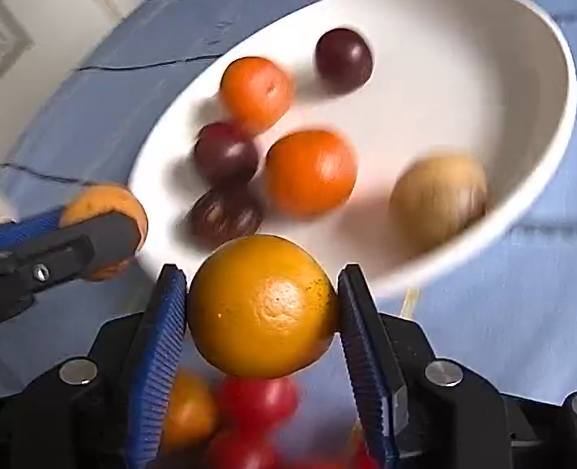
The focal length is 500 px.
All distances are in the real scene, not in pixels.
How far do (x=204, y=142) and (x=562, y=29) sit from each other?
0.762 ft

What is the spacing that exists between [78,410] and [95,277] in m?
0.11

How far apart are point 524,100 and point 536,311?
110mm

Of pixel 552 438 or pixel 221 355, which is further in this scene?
pixel 221 355

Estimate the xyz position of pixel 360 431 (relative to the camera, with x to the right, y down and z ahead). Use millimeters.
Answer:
(28, 77, 183)

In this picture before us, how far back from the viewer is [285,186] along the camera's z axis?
0.23m

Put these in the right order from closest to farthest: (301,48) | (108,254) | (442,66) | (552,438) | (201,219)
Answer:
(552,438), (108,254), (201,219), (442,66), (301,48)

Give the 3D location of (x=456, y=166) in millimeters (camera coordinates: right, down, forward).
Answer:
(66, -25, 186)

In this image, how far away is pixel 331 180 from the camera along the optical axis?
0.738ft

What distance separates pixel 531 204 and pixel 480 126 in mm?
55

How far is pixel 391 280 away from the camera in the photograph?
17.2 cm

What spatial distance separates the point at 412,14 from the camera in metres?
0.31

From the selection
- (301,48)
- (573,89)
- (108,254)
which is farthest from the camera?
(301,48)

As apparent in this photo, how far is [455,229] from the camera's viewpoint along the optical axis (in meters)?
0.18

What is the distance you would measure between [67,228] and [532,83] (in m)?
0.22

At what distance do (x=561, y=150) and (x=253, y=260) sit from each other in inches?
5.24

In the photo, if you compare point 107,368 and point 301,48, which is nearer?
point 107,368

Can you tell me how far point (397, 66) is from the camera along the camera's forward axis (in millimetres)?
300

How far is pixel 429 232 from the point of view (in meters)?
0.19

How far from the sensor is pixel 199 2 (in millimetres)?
569

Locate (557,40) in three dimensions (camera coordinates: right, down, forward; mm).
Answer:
(134, -89, 206)

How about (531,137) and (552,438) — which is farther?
(531,137)

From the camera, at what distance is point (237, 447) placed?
6.69 inches
